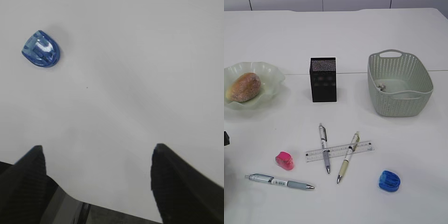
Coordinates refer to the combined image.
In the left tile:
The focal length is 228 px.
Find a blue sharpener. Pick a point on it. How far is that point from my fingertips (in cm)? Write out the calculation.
Where the fingertips would meet: at (97, 151), depth ≈ 12.1 cm
Blue sharpener: at (41, 49), depth ≈ 26.7 cm
Ahead = object depth - fingertip depth = 26.7 - 12.1 = 14.6 cm
Right of the fingertips ≈ -6.6 cm
Down from the fingertips ≈ -8.8 cm
Distance = √(ahead² + right² + down²) = √(14.6² + (-6.6)² + (-8.8)²) = 18.3 cm
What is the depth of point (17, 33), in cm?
28.2
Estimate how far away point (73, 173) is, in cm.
29.7
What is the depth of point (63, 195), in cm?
30.1
